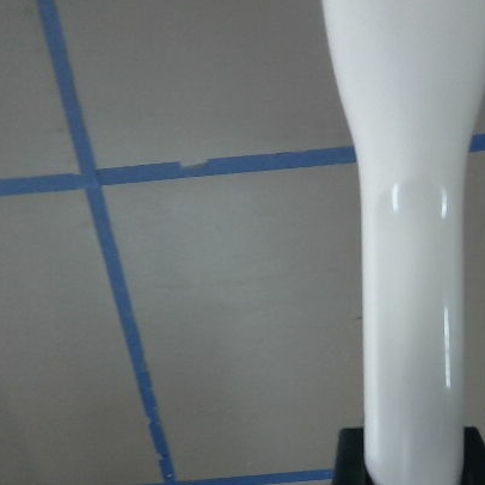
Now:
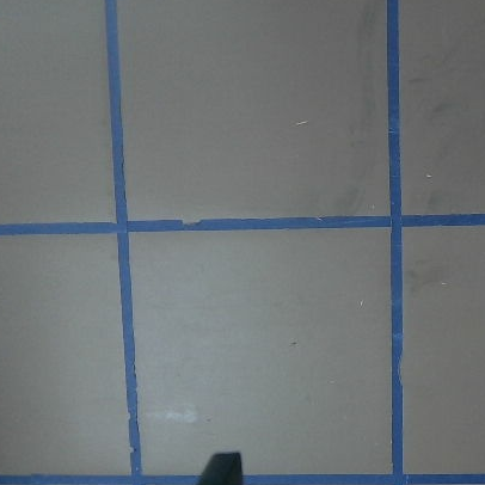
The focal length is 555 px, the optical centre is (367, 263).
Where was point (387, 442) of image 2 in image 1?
[484, 422]
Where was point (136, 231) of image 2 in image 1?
[113, 183]
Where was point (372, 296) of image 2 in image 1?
[466, 250]
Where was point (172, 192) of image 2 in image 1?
[157, 120]
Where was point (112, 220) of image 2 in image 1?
[74, 170]
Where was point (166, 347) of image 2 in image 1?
[184, 335]
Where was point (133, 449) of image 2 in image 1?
[161, 456]
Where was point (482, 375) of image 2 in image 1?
out of view
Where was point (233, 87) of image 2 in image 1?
out of view
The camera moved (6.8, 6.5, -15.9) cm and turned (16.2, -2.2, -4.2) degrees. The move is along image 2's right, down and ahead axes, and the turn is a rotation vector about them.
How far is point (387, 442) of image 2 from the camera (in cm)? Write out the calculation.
Same point in image 1: (484, 422)
Lens distortion: small
Corrected for the turn = (484, 422) rotated by (-16.2, 2.2, 4.2) degrees = (504, 626)
Parallax in y = 626 − 442 = 184 px
Pixels from centre = 626 − 263 = 363 px
Depth = (focal length × move down − pixels from centre × move ahead) / parallax = (555 × 6.5 − 363 × (-15.9)) / 184 = (3607.5 − (-5771.7)) / 184 = 9379.2 / 184 = 51.0 cm
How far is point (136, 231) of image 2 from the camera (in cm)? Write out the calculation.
Same point in image 1: (113, 183)
Lens distortion: small
Corrected for the turn = (113, 183) rotated by (-16.2, 2.2, 4.2) degrees = (140, 324)
Parallax in y = 324 − 231 = 93 px
Pixels from centre = 324 − 263 = 61 px
Depth = (focal length × move down − pixels from centre × move ahead) / parallax = (555 × 6.5 − 61 × (-15.9)) / 93 = (3607.5 − (-969.9)) / 93 = 4577.4 / 93 = 49.2 cm
